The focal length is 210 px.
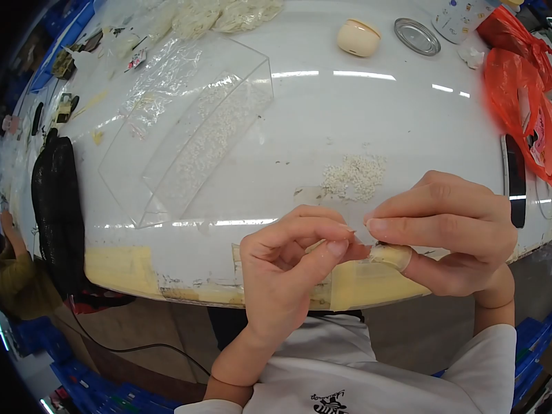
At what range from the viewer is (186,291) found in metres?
0.219

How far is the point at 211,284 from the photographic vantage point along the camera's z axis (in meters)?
0.217

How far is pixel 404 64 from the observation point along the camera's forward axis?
0.627 ft

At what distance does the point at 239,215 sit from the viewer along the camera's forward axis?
0.214m

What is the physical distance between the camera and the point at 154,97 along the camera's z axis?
0.223 metres

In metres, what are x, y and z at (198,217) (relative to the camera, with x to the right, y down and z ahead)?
(-0.084, 0.011, 0.217)

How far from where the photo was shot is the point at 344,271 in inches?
7.64

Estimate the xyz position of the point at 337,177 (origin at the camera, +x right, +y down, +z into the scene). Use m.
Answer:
(0.060, -0.029, 0.201)

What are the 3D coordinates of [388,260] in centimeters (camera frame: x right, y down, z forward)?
(6.1, 2.9, 10.2)

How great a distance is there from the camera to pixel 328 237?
0.120 meters

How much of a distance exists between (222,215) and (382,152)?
180mm

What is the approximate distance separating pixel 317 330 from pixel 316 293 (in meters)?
0.166

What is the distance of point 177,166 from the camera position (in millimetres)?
216

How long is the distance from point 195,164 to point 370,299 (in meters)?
0.237

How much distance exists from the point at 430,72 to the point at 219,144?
293 millimetres

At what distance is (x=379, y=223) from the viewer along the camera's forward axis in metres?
0.101
